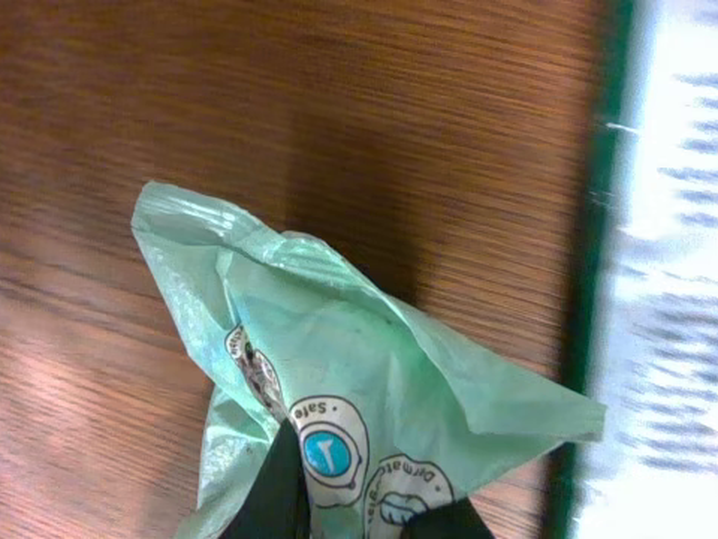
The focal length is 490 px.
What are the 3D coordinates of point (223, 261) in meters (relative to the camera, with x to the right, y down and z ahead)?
(-0.028, -0.002, 0.099)

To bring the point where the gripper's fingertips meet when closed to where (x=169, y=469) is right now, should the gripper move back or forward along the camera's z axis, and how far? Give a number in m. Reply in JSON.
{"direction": "forward", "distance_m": 0.031}

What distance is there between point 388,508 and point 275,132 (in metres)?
0.079

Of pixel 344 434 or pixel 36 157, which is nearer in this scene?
pixel 344 434

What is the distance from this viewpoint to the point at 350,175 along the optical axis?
10.6 cm

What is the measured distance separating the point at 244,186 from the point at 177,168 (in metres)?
0.017

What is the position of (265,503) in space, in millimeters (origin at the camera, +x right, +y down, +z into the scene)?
(-12, 30, 62)

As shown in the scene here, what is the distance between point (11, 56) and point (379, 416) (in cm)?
12.0

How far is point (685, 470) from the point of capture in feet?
0.346

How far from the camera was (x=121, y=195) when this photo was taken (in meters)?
0.115

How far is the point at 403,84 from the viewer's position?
10.1 cm

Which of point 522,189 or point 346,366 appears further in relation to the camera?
point 522,189

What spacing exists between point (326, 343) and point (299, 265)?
0.018 meters

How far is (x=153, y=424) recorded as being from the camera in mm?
125

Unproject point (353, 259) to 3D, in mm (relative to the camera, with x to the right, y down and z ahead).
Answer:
(-1, -2, 108)

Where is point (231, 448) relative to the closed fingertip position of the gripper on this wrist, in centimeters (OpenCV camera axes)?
(-2.6, 0.7, 1.5)

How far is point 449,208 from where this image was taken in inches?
4.08

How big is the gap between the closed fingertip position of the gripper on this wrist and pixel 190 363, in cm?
4.7

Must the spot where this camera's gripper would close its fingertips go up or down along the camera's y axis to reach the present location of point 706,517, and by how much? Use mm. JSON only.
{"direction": "down", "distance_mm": 20}

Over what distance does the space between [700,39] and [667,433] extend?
0.079m

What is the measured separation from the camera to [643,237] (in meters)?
0.099

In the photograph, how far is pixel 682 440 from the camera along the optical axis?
4.11 inches

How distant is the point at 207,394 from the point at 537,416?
0.080m

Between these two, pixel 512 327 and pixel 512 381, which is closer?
pixel 512 381

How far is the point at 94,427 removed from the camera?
5.04 inches
